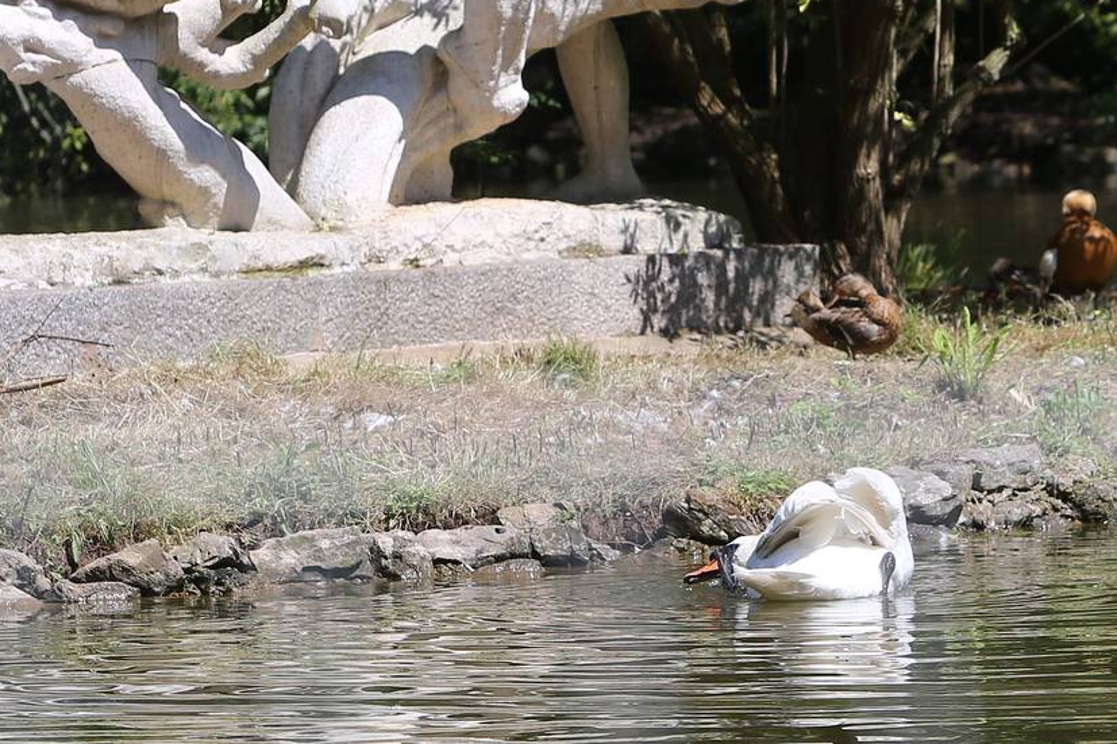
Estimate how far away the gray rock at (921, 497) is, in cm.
1531.2
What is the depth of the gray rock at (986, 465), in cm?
1587.5
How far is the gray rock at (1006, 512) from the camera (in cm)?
1557.0
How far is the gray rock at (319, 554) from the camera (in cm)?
1396.9
